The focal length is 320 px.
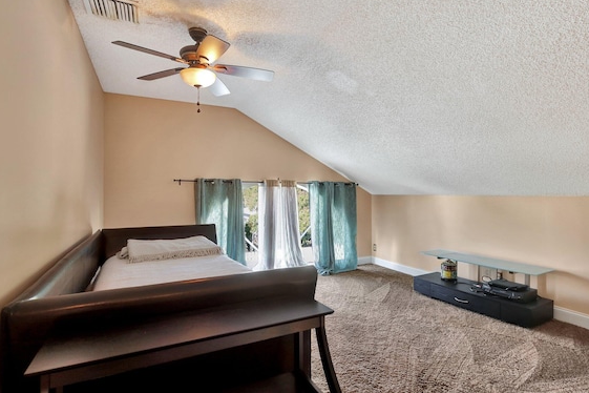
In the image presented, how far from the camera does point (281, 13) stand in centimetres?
212

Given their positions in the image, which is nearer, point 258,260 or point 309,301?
point 309,301

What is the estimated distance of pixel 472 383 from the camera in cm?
216

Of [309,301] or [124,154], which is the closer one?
[309,301]

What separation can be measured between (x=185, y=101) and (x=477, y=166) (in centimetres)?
370

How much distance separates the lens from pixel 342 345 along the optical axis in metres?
2.77

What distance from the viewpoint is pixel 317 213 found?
521cm

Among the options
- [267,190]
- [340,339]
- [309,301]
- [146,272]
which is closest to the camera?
[309,301]

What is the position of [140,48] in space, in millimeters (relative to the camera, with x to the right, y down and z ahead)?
(-918, -880, 1950)

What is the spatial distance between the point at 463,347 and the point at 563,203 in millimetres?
1844

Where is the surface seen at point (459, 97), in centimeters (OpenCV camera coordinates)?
(125, -75, 237)

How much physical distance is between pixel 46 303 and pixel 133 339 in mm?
319

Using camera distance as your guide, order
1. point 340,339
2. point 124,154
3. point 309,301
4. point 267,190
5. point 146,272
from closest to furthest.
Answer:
point 309,301, point 146,272, point 340,339, point 124,154, point 267,190

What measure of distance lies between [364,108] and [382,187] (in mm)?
2312

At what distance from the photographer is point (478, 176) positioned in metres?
3.41

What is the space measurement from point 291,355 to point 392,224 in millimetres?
4100

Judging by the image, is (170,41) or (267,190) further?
(267,190)

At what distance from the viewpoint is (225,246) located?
176 inches

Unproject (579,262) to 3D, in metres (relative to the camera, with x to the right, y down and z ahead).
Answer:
(2.82, 0.65, 3.05)

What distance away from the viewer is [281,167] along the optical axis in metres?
5.04

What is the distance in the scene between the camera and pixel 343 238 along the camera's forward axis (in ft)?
17.7

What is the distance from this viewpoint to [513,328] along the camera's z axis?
2981 millimetres

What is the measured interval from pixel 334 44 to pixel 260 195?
2.90m
